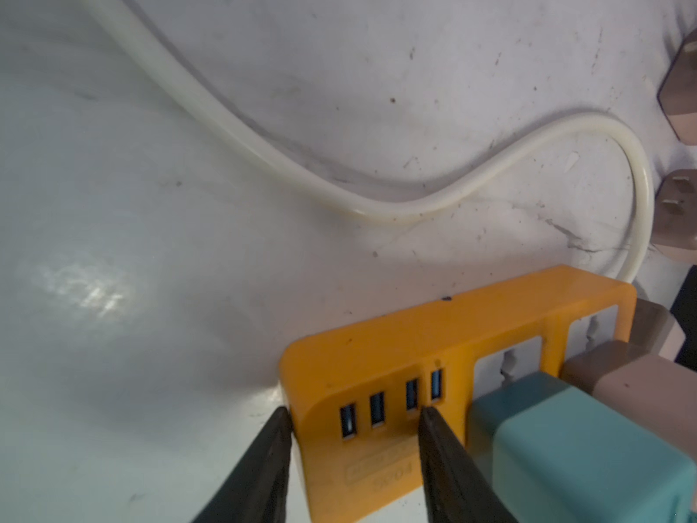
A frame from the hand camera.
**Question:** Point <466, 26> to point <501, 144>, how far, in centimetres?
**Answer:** It's about 4.3 cm.

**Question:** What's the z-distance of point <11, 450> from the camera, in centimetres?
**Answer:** The camera is 8.3 cm from point <11, 450>.

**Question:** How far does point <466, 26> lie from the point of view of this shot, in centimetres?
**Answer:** Roughly 10.2 cm from the viewpoint.

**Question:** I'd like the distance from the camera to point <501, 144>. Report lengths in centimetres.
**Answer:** Close to 11.9 cm.

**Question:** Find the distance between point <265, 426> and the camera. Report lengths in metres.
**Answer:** Looks like 0.085 m.

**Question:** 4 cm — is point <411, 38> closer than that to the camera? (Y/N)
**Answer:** N

